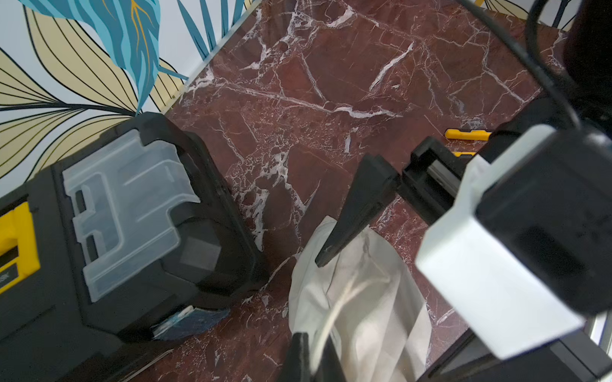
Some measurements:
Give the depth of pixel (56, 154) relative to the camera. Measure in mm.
419

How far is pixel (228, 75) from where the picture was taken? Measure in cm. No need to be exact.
52

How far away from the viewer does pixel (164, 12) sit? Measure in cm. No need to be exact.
47

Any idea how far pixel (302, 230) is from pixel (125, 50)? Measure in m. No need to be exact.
0.41

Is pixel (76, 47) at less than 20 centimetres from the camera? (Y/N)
N

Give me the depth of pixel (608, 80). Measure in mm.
102

